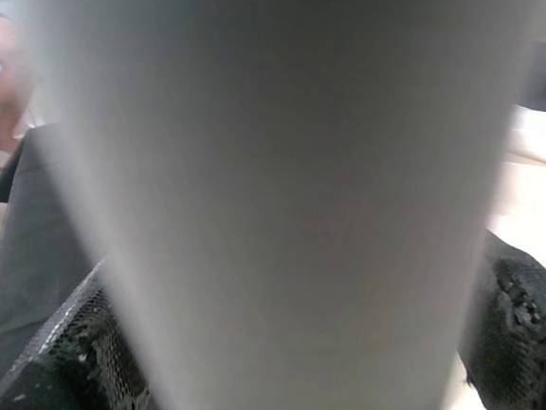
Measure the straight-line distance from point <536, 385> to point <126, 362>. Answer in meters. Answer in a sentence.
It's about 0.067 m.
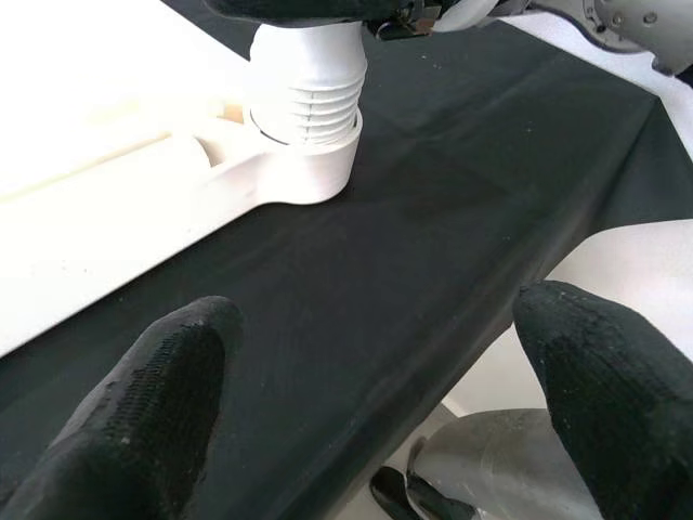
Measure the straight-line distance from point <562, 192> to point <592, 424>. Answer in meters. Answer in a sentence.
It's about 0.322 m.
